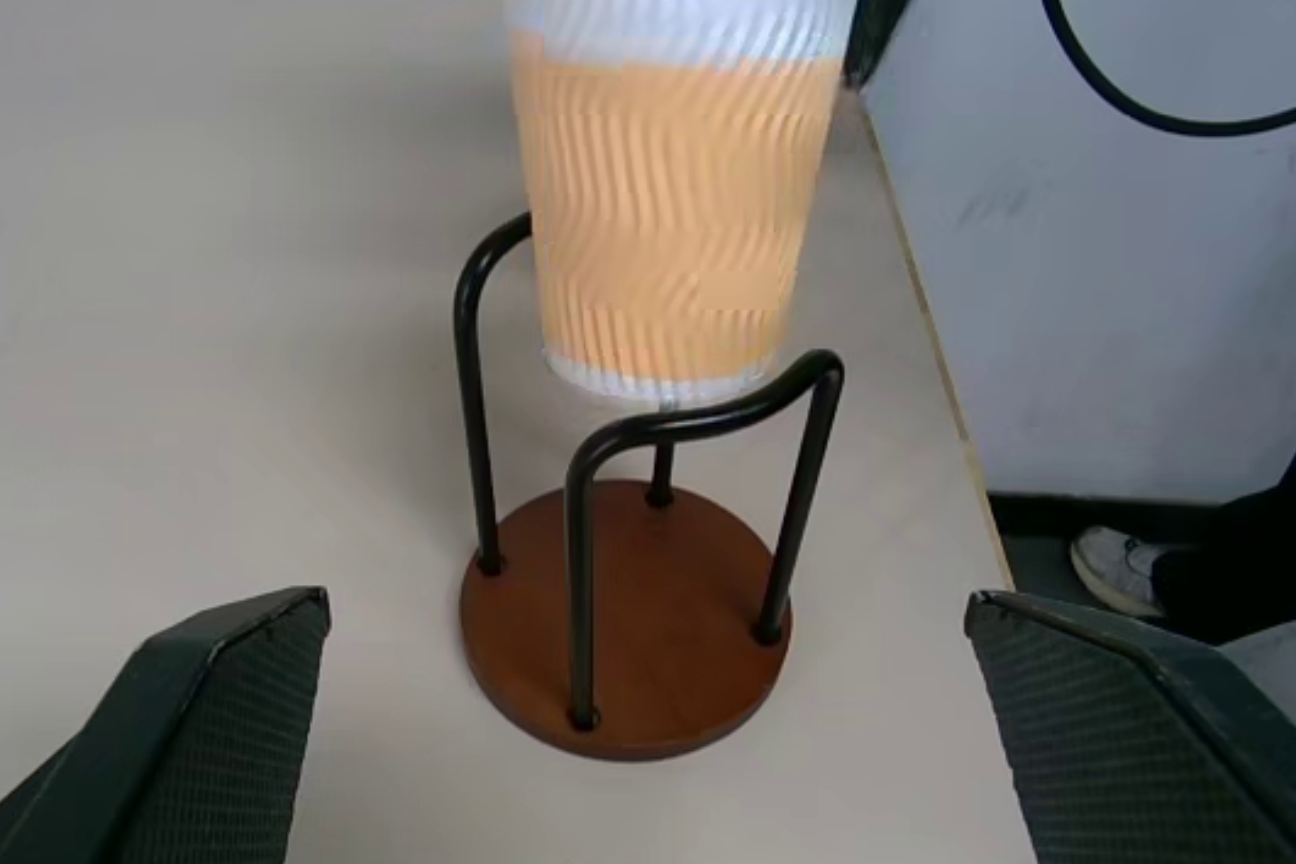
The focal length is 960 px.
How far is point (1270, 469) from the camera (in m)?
1.079
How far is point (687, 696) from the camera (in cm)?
27.6
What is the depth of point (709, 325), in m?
0.206
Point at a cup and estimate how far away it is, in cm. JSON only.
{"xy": [672, 79], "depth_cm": 16.8}
